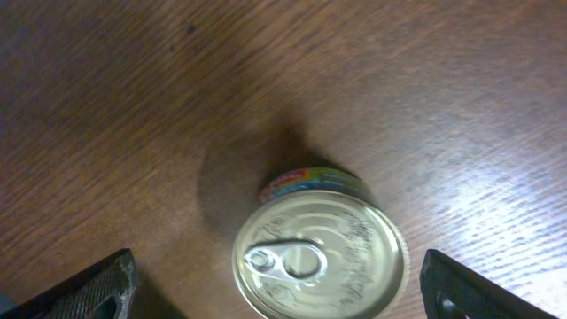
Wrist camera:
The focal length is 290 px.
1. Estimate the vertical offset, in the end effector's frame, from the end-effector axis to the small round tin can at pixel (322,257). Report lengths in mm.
23 down
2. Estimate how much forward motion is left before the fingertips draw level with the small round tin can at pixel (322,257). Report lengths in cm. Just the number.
2.7
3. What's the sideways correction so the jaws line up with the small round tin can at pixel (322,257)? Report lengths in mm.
18 right
